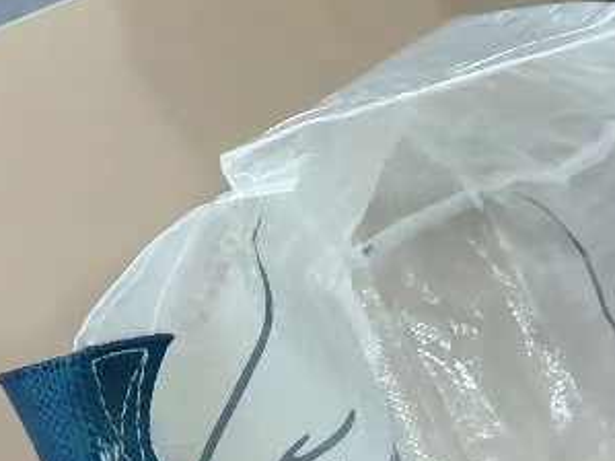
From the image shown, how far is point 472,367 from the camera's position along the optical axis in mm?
357

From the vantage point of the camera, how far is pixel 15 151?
36.7cm

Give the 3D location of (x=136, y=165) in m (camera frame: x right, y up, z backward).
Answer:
(-0.087, 0.035, -0.376)

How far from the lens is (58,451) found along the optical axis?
107mm

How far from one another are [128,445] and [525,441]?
286mm

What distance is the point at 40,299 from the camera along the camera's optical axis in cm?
35.3

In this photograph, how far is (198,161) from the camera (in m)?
0.38

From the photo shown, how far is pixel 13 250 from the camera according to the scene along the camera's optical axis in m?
0.36

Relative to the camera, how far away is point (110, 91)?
382mm

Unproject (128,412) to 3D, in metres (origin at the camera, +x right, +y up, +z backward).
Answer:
(-0.030, -0.030, -0.119)

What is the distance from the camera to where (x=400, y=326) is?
0.35 metres

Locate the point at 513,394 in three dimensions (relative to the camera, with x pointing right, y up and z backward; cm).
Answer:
(10.5, -7.9, -35.7)

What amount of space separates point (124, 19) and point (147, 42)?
1.9 cm

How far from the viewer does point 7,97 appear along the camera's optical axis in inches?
14.65
